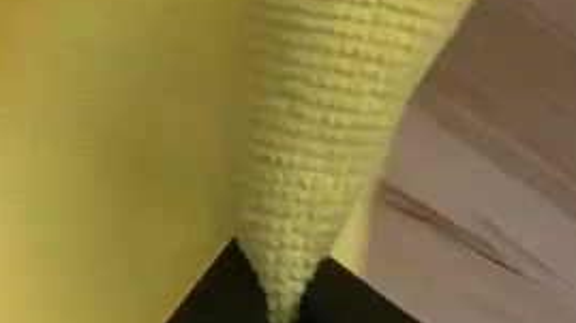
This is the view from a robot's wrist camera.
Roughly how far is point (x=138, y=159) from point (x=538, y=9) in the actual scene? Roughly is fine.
0.10 m.

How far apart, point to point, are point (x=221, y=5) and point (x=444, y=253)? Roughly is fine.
0.08 m.

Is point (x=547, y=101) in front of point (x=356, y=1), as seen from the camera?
No.

